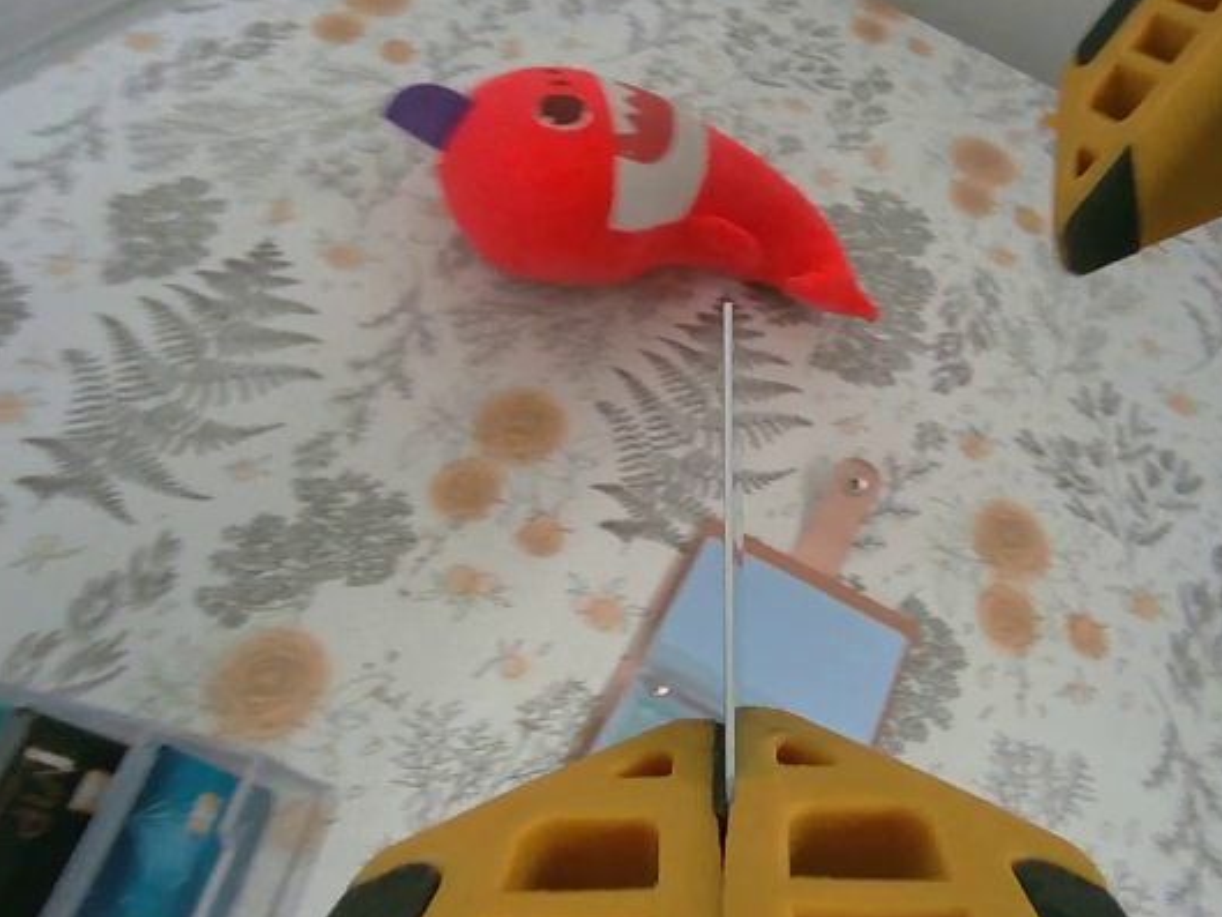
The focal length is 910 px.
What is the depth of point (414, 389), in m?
0.416
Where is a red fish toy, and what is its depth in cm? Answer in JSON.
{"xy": [580, 179], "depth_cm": 38.9}
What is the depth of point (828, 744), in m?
0.082
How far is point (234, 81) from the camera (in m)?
0.501
